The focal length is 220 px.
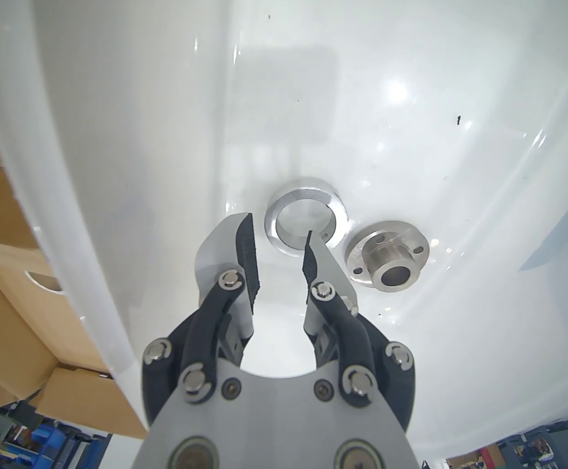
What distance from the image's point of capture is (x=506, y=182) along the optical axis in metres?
0.13

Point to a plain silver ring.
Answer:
(285,209)

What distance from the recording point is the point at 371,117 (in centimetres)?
11.4

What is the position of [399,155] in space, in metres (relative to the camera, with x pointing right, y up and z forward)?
(0.065, 0.045, 0.124)

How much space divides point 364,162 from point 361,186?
0.56 inches

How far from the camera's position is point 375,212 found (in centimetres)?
14.4

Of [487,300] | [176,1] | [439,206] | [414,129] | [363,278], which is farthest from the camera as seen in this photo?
[487,300]

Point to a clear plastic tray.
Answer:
(84, 220)

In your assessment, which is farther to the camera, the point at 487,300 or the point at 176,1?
the point at 487,300

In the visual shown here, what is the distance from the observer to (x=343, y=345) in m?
0.07

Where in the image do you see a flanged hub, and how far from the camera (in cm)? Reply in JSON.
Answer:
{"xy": [387, 262], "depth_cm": 13.8}

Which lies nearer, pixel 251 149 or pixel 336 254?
pixel 251 149

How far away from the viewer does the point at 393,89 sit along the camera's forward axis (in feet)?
0.35

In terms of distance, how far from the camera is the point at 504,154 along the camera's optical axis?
0.399 feet

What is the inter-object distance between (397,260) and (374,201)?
1.55 inches

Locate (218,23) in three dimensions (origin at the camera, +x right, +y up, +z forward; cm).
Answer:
(-2.9, 9.5, 9.3)

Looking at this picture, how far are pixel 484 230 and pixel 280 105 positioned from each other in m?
0.16

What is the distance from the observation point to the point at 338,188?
0.14 meters

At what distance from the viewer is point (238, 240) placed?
0.10 m

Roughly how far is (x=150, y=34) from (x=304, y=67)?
0.07 metres
